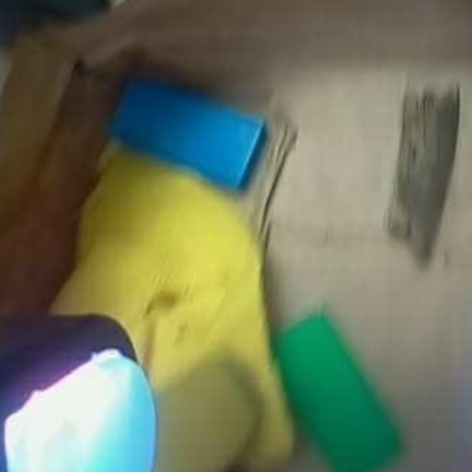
Would a right-to-left scan of this photo reach the wood chip at (427, 168) before the green block at (338, 399)?
Yes.
If this photo were mirrored left-to-right, would the green block at (338, 399) appear on the right or left of the wood chip at (427, 168)?
Right.
